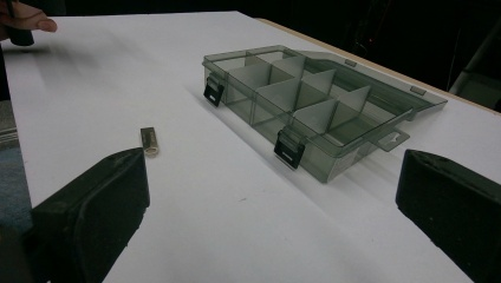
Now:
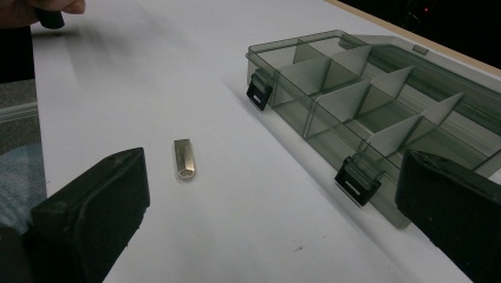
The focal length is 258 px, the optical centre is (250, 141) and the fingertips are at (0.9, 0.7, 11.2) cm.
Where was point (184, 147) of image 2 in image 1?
[149, 133]
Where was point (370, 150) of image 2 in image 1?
[296, 122]
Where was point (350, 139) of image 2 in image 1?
[282, 117]
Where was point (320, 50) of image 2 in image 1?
[266, 60]
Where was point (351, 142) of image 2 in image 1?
[284, 119]
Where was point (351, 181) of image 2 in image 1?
[285, 150]
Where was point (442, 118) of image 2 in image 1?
[360, 107]
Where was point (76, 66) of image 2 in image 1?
[45, 76]
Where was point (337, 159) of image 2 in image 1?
[275, 136]
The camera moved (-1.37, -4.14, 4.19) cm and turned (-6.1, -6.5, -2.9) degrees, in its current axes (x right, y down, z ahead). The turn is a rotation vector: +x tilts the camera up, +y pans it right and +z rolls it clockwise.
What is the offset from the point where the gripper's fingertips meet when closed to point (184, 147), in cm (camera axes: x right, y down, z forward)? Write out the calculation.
Same point in image 1: (149, 133)
Lens distortion: small
Corrected for the turn = (149, 133) rotated by (6.1, 6.5, 2.9) degrees = (182, 102)
Parallax in y = 102 − 147 = -45 px
Pixels from centre = 102 − 141 = -39 px
Depth = (focal length × move down − pixels from centre × move ahead) ÷ parallax = (258 × (-4.14) − (-39) × 4.19) ÷ (-45) = (-1068.12 − (-163.41)) ÷ (-45) = -904.71 ÷ (-45) = 20.1 cm
Right of the camera = (x − centre x) × depth ÷ focal length = (184 − 250) × 20.1 ÷ 258 = -5.1 cm
Down from the camera = (y − centre y) × depth ÷ focal length = (147 − 141) × 20.1 ÷ 258 = 0.5 cm
Offset = (right, down, depth) − fingertips = (-5.1, 0.5, 20.1) − (0.9, 0.7, 11.2) = (-6.0, -0.2, 8.9) cm
If I closed now, would that point be between the fingertips? no
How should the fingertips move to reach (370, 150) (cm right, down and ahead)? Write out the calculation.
Same point in image 1: (296, 122)
Lens distortion: small
Corrected for the turn = (296, 122) rotated by (6.1, 6.5, 2.9) degrees = (329, 96)
Parallax in y = 96 − 150 = -54 px
Pixels from centre = 96 − 141 = -45 px
Depth = (focal length × move down − pixels from centre × move ahead) ÷ parallax = (258 × (-4.14) − (-45) × 4.19) ÷ (-54) = (-1068.12 − (-188.55)) ÷ (-54) = -879.57 ÷ (-54) = 16.3 cm
Right of the camera = (x − centre x) × depth ÷ focal length = (370 − 250) × 16.3 ÷ 258 = 7.6 cm
Down from the camera = (y − centre y) × depth ÷ focal length = (150 − 141) × 16.3 ÷ 258 = 0.6 cm
Offset = (right, down, depth) − fingertips = (7.6, 0.6, 16.3) − (0.9, 0.7, 11.2) = (6.7, -0.1, 5.1) cm
If I closed now, would that point be between the fingertips? no
